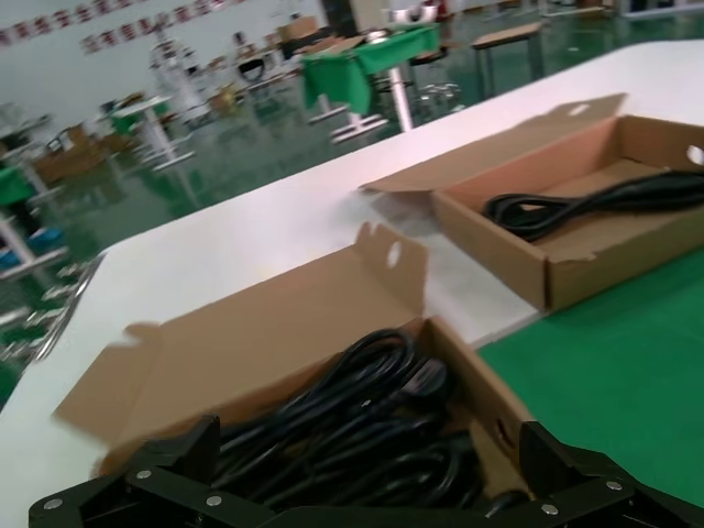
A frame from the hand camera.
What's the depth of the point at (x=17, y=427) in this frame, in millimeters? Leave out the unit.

409

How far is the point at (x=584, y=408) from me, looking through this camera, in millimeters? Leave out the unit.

262

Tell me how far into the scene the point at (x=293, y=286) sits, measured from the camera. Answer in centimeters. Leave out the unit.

45.3

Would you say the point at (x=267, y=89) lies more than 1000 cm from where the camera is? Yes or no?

no

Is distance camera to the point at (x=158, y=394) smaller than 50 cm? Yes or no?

yes

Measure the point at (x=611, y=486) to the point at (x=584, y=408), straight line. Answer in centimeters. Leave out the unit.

18.7

